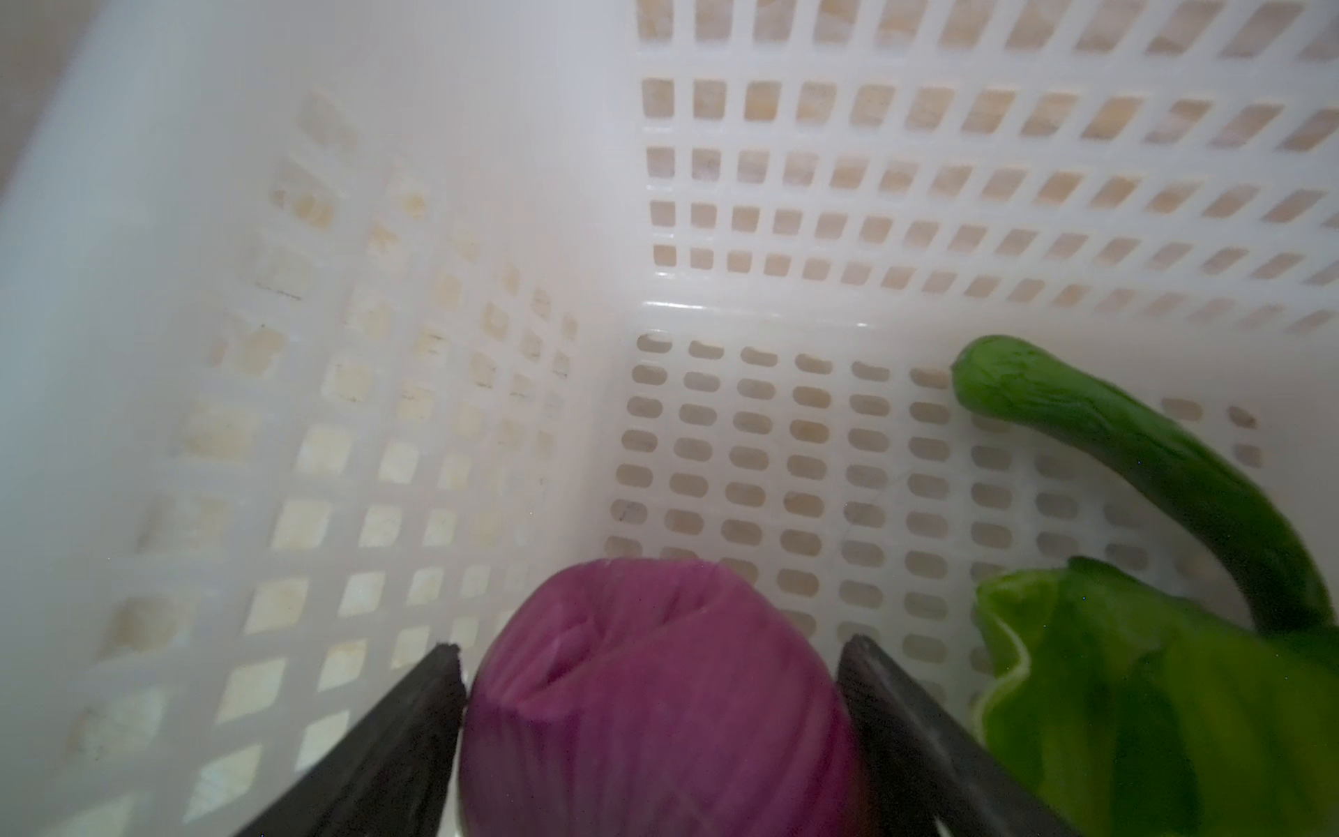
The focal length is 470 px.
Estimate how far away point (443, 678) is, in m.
0.084
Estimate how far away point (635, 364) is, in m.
0.151
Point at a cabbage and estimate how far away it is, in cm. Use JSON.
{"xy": [607, 669], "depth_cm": 7.9}
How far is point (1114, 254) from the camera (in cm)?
11.9
